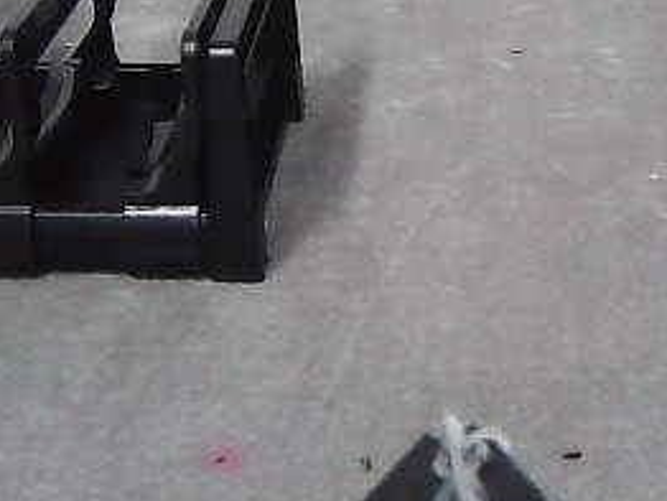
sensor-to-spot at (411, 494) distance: 11.0 cm
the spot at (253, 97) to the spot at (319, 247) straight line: 5.5 cm
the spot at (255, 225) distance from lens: 35.2 cm
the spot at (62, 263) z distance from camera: 36.7 cm
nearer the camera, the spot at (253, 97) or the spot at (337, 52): The spot at (253, 97)
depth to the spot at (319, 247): 37.2 cm
